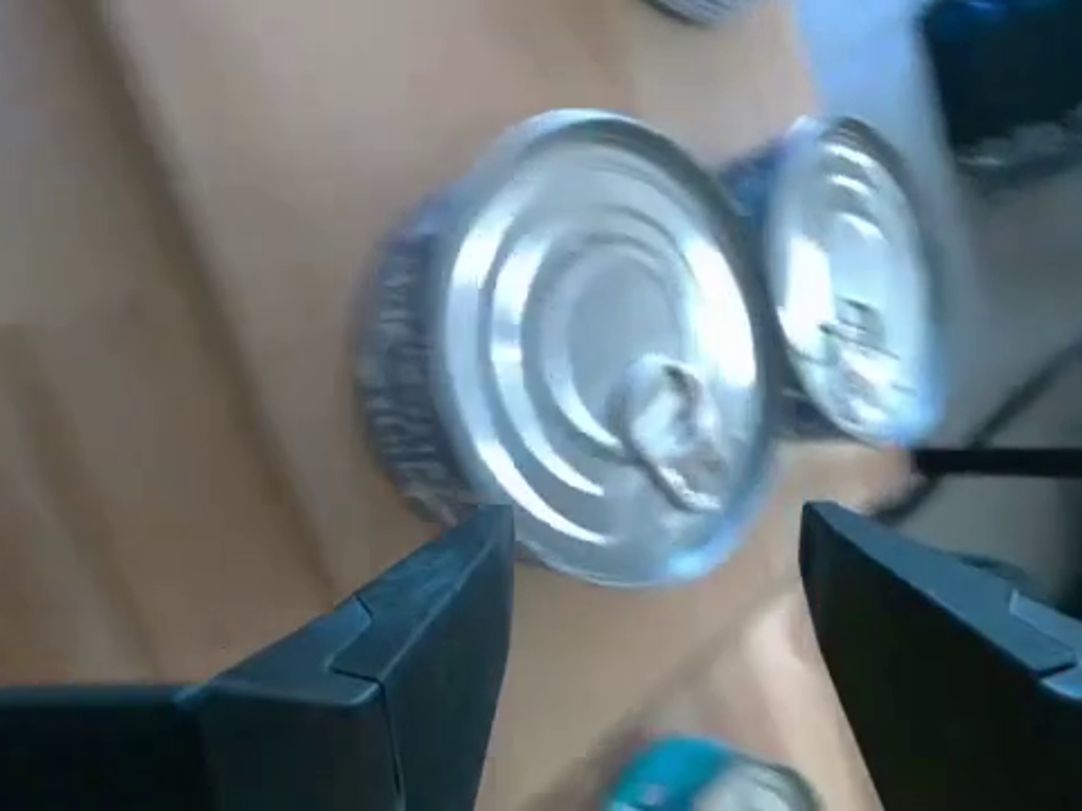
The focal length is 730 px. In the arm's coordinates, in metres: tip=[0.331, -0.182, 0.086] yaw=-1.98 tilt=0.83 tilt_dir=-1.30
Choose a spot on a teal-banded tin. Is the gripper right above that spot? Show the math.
Teal-banded tin: at (688, 776)
Where the gripper would land: (582, 527)
Gap right in the image ~ 0.078 m
Gap up in the image ~ -0.072 m
Image right, in the arm's axes = (cos(yaw), sin(yaw)) = (cos(-1.98), sin(-1.98)) = (-0.398, -0.917)
Image up, in the arm's axes = (-sin(yaw), cos(yaw)) = (0.917, -0.398)
Move = gap right * image right + gap up * image up = 0.078 * (-0.398, -0.917) + (-0.072) * (0.917, -0.398) = (-0.097, -0.043) m
New position = tip + move = (0.331, -0.182) + (-0.097, -0.043) = (0.234, -0.225) m
Distance to move = sqrt((-0.097)**2 + (-0.043)**2) = 0.106 m
Lined up (within 0.02 m)? 0.106 >= 0.02, so no
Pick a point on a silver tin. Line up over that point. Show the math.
Silver tin: at (569, 375)
Where the gripper would land: (582, 527)
Gap right in the image ~ -0.004 m
Gap up in the image ~ 0.026 m
Image right, in the arm's axes = (cos(yaw), sin(yaw)) = (cos(-1.98), sin(-1.98)) = (-0.398, -0.917)
Image up, in the arm's axes = (-sin(yaw), cos(yaw)) = (0.917, -0.398)
Move = gap right * image right + gap up * image up = -0.004 * (-0.398, -0.917) + 0.026 * (0.917, -0.398) = (0.025, -0.007) m
New position = tip + move = (0.331, -0.182) + (0.025, -0.007) = (0.356, -0.189) m
Distance to move = sqrt(0.025**2 + (-0.007)**2) = 0.026 m
Lined up before moving (within 0.02 m)? 0.026 >= 0.02, so no
